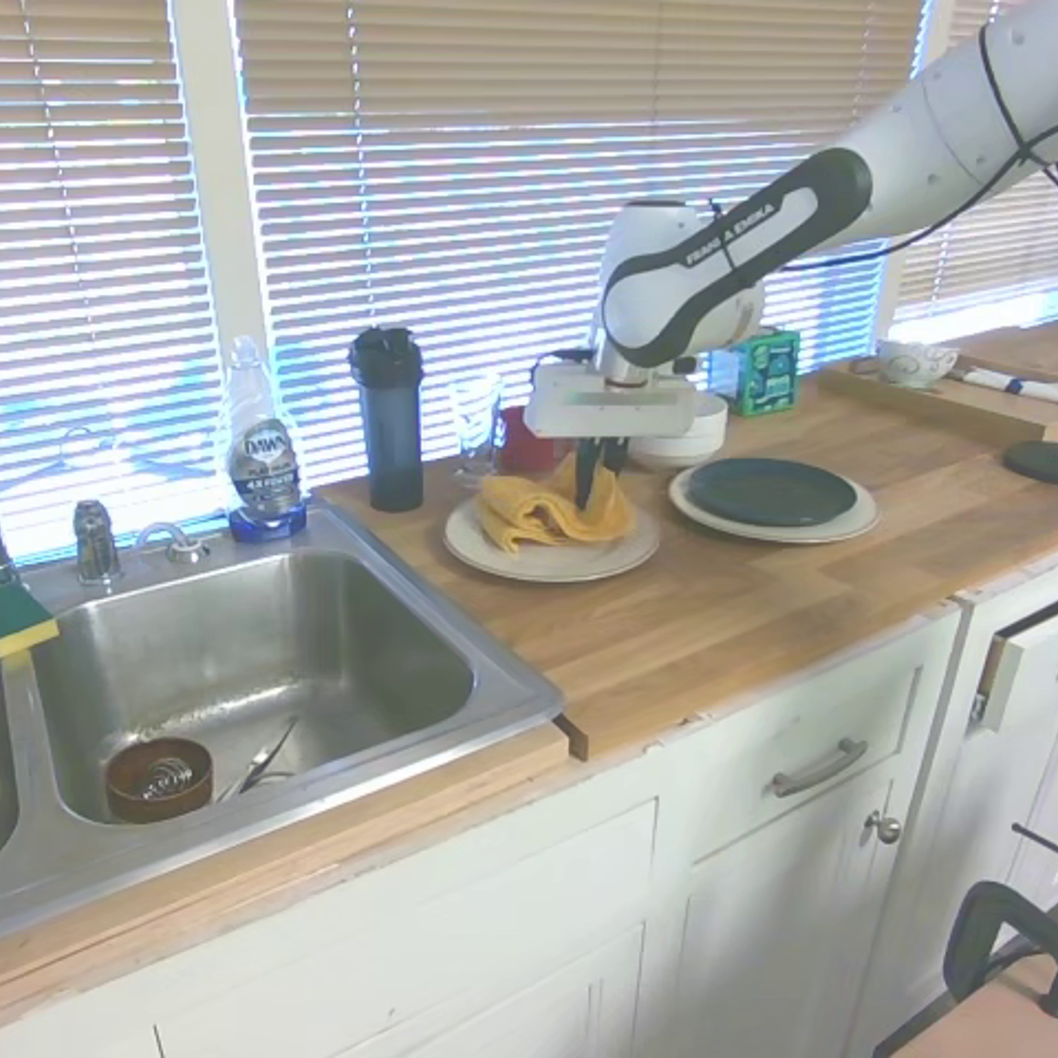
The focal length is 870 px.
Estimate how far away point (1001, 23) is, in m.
0.602
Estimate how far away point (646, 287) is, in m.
0.768
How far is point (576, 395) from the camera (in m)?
0.952
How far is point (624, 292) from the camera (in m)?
0.783
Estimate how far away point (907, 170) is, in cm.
64.5
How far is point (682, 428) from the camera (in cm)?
100.7
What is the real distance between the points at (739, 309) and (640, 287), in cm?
11.0
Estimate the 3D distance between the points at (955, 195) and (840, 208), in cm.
8.1
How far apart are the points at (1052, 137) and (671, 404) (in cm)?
43.8
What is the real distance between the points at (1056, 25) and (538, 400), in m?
0.514
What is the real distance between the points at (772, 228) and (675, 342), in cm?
12.3
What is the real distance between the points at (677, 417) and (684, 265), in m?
0.276
